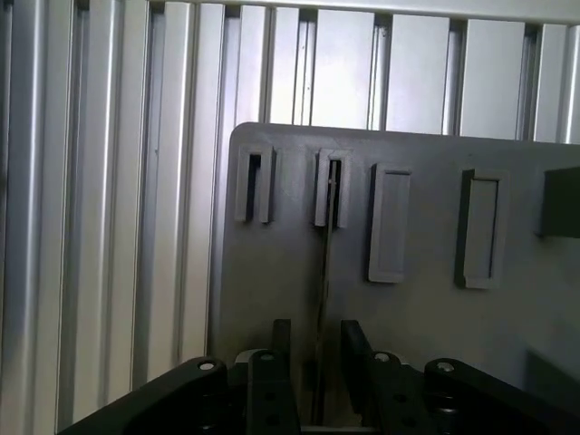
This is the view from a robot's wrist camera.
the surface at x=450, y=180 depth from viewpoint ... 7 inches
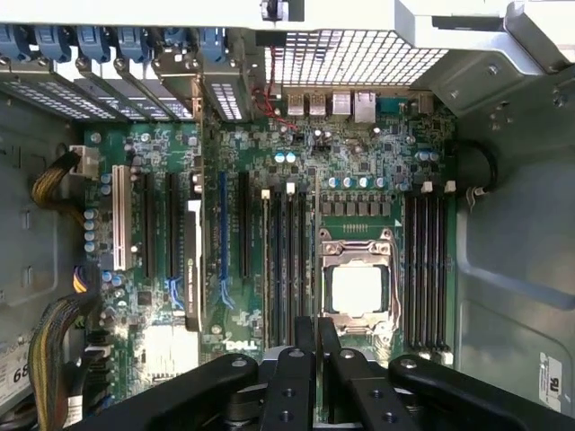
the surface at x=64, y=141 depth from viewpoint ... 11 inches
